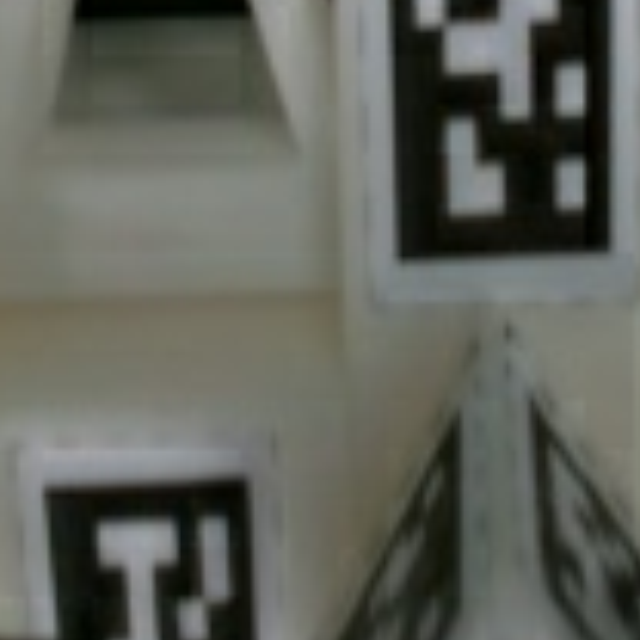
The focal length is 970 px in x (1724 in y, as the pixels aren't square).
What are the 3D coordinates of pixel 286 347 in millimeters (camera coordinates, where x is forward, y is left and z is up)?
(96, 3, -1)

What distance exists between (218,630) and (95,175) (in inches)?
1.11

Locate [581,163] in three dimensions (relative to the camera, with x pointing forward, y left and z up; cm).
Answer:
(8.5, -2.3, 0.8)

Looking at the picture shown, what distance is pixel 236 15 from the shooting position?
186 millimetres

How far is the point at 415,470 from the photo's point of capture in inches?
3.52

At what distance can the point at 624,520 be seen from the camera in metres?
0.087

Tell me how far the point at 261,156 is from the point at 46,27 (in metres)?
0.023

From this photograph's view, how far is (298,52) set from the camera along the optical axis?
0.095 meters

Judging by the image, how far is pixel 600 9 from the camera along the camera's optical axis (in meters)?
0.082

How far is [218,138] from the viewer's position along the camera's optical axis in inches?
4.01

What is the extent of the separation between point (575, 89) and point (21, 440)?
0.181 ft

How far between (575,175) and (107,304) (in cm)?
4.8

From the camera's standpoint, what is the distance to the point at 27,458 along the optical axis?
0.098 m

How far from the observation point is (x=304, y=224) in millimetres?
98

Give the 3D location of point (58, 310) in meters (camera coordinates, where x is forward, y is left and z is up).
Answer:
(0.103, 0.026, 0.001)

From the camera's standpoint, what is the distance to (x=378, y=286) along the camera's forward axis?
0.295 ft

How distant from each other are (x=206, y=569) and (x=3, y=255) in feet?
0.090

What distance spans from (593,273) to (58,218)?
53 mm
